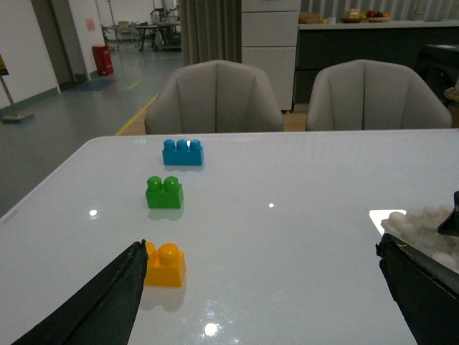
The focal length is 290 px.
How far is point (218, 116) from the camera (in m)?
1.048
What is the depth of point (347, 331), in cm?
33.1
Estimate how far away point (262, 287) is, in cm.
38.7
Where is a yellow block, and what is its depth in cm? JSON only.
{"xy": [166, 264], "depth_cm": 37.4}
